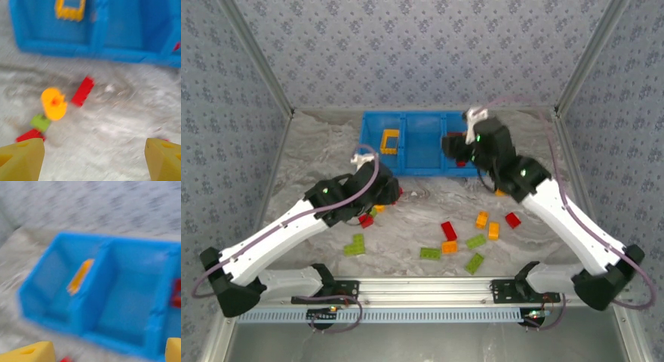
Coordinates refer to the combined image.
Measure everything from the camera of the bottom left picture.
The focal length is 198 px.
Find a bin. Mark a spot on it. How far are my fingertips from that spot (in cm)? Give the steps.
Where the fingertips would meet: pixel (109, 348), depth: about 9.3 cm
Bin: pixel (134, 289), depth: about 50.0 cm
Ahead = object depth - fingertip depth = 50.0 - 9.3 = 40.7 cm
Right of the fingertips: about 6.8 cm
Down from the fingertips: about 0.4 cm
Total distance = sqrt(ahead^2 + right^2 + down^2) = sqrt(40.7^2 + 6.8^2 + 0.4^2) = 41.3 cm
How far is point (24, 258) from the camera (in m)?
0.678
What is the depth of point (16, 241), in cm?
75.1
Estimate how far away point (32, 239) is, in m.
0.735
